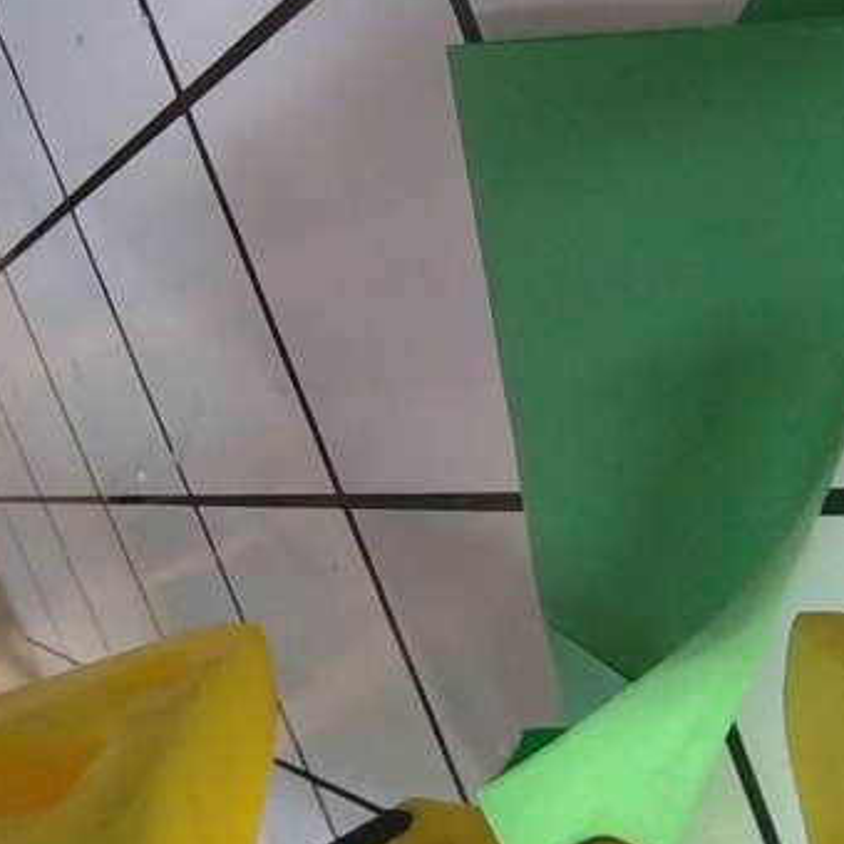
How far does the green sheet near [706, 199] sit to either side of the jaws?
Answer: Should be 0.9in right.
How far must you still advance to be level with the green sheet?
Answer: I'd say 2.1in.
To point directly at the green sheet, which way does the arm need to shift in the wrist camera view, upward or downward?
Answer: I'd say up.
